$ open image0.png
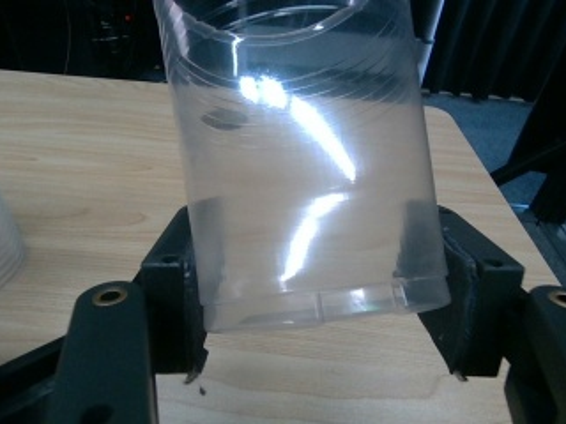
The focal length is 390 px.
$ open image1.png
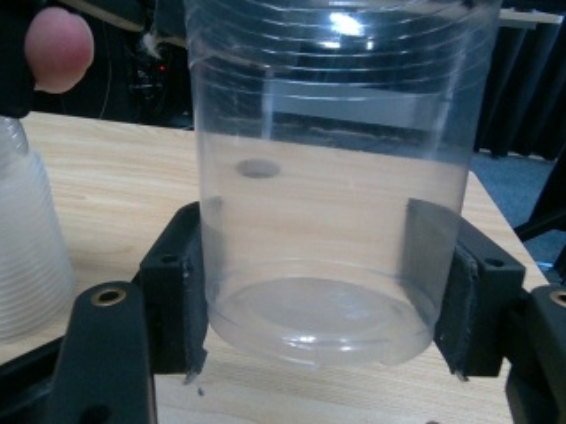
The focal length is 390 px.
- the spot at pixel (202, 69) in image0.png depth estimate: 7.3 cm.
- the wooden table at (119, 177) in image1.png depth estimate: 38.2 cm.
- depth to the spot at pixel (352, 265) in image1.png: 7.2 cm.
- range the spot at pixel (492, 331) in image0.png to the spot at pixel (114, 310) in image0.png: 6.9 cm.
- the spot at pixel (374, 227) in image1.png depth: 7.0 cm.
